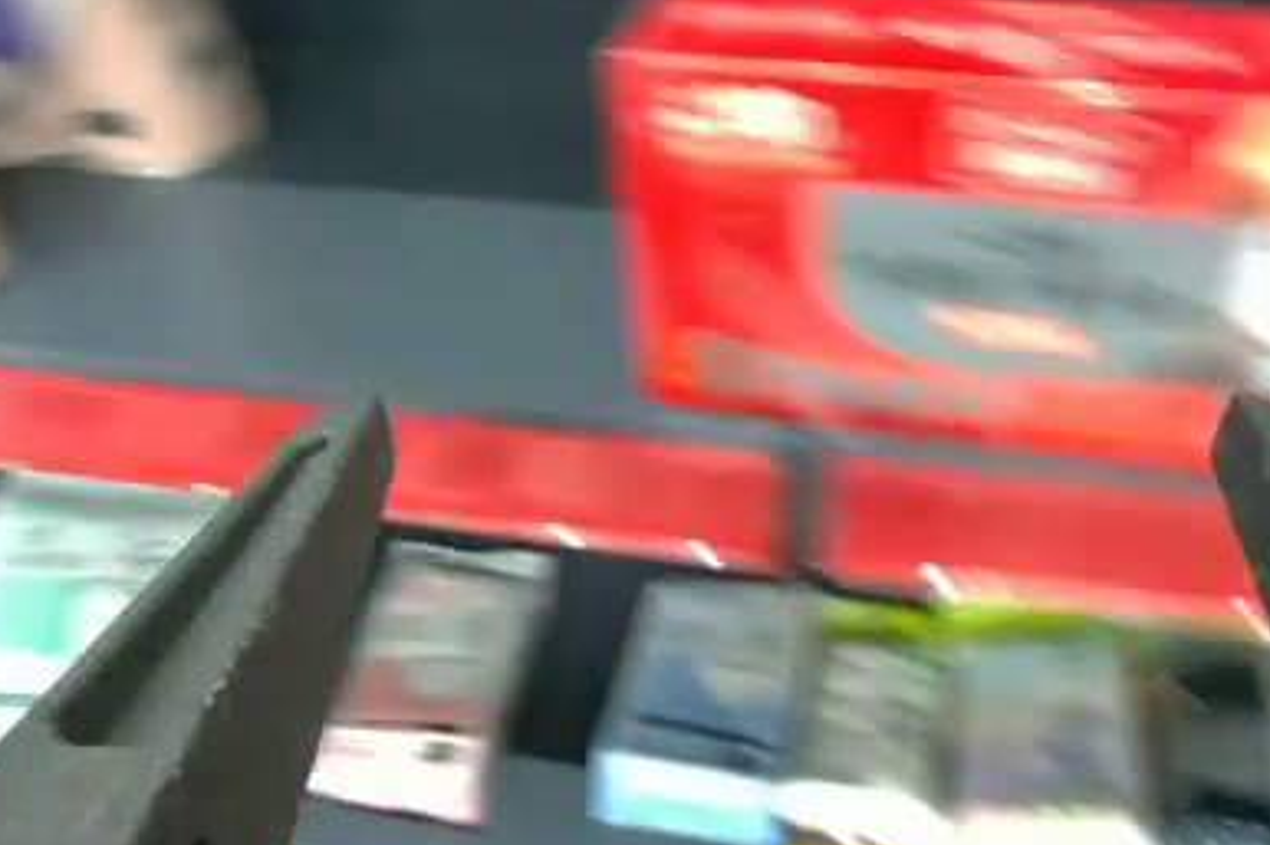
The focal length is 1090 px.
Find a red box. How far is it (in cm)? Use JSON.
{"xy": [932, 185], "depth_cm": 29.6}
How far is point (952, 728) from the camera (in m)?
0.70
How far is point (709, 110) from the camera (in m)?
0.30
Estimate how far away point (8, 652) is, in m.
0.76
